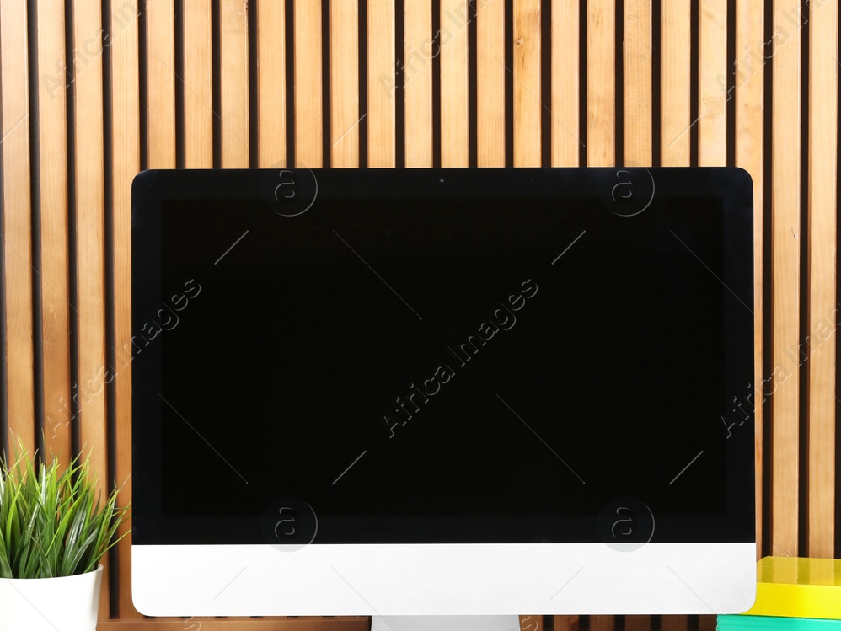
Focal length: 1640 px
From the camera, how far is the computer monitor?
4.5 feet.
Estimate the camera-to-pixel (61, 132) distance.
5.1 feet.
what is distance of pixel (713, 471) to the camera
4.6 feet.
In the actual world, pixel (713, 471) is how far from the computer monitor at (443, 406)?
0.8 feet.
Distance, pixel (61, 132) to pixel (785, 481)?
2.5 feet.
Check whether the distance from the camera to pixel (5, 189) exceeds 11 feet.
No.
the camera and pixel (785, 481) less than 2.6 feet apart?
No.
